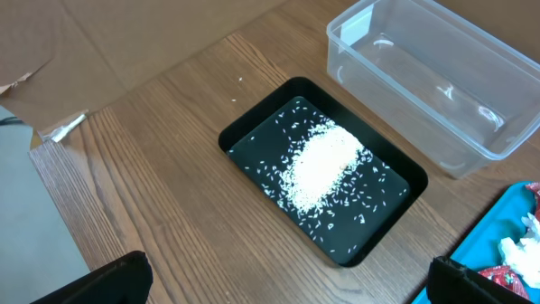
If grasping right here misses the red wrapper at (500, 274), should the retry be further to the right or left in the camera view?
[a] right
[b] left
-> [a] right
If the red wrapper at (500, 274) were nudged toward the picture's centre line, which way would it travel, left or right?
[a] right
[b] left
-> [b] left
